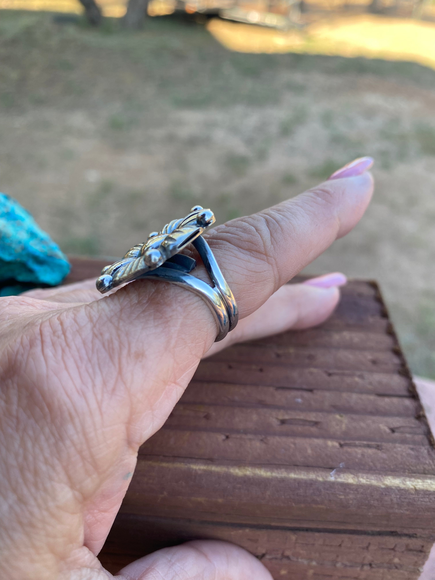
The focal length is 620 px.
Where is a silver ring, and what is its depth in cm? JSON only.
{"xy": [178, 265], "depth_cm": 15.8}
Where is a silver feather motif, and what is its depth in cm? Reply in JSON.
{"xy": [156, 249], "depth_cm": 14.3}
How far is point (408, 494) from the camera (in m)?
0.171
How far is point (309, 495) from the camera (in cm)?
17.1
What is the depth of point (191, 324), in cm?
15.6
